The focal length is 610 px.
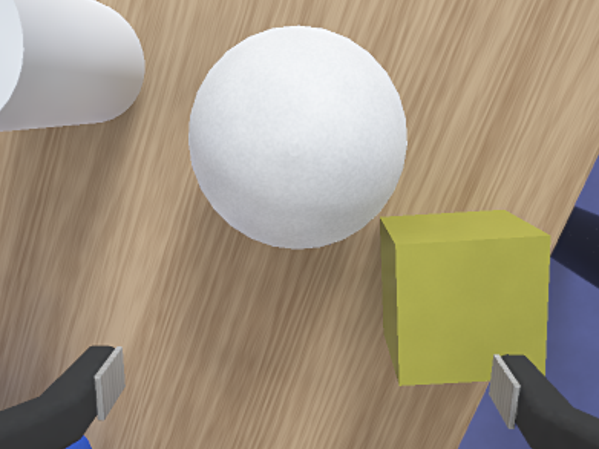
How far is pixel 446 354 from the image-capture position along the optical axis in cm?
16.2

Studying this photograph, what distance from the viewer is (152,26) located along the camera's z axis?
18.7 cm

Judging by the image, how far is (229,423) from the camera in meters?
0.211

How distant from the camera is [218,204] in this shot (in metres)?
0.152

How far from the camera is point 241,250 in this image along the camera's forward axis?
19.9cm

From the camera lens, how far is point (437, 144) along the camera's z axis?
0.191 meters

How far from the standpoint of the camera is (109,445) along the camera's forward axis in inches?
8.41

